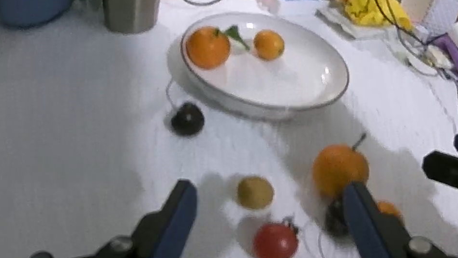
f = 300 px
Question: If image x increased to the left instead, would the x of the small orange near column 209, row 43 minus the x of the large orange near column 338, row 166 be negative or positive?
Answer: positive

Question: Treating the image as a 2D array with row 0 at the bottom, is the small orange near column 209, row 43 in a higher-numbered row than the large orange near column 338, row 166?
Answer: yes

